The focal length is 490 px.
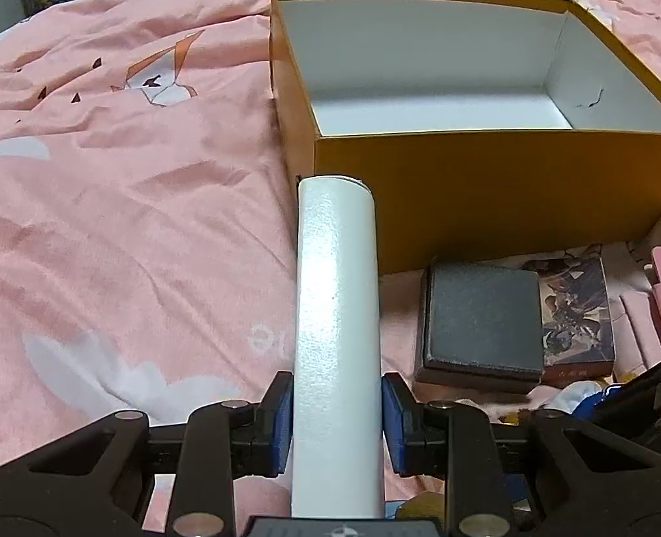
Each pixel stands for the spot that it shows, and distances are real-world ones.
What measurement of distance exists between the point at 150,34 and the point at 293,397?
1.538 ft

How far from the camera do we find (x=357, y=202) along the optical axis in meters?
0.164

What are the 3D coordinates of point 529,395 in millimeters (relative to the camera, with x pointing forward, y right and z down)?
(267, 118, 76)

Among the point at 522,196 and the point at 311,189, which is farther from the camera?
the point at 522,196

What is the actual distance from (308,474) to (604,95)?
0.420 meters

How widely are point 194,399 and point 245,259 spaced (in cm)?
10.1

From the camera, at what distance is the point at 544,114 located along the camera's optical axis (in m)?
0.445

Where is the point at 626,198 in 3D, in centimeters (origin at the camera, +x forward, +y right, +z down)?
(30.0, 21.1, -5.1)

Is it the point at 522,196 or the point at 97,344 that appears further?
the point at 522,196

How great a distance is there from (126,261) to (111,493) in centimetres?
21.4

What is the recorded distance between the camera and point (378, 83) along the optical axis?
44.0 cm

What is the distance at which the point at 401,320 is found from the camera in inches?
11.89

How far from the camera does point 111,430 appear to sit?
3.39 inches

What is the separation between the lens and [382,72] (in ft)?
1.411

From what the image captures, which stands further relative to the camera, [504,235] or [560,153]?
[504,235]

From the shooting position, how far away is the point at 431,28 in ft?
1.303

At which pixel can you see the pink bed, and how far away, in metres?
(81,198), 0.286 metres

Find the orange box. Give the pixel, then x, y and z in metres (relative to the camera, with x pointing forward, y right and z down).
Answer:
[505,185], at (0.268, 0.101, -0.048)

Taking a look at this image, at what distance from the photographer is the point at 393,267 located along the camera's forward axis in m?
0.314
